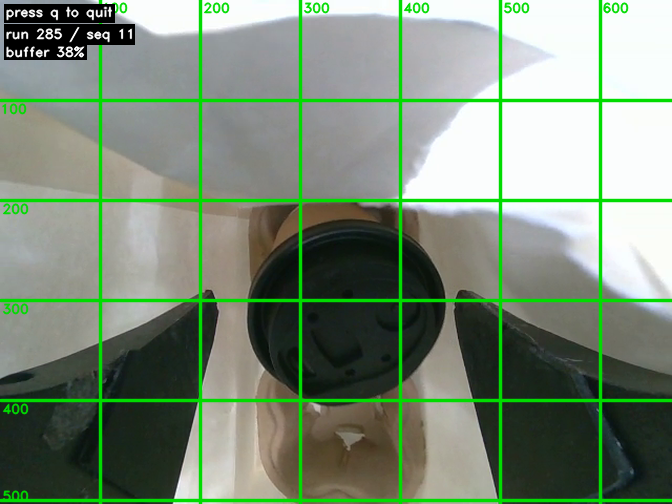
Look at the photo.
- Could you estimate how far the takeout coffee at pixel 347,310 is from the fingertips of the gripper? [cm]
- 2.8 centimeters
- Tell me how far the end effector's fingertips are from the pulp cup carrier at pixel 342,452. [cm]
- 18.4 centimeters
